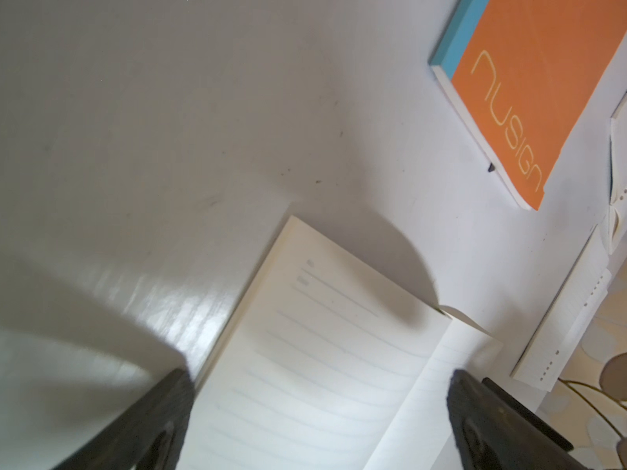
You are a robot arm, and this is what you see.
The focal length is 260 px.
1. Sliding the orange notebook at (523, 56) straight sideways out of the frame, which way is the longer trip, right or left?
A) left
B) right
A
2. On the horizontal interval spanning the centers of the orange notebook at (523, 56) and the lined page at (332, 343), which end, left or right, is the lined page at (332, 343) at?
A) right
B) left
B
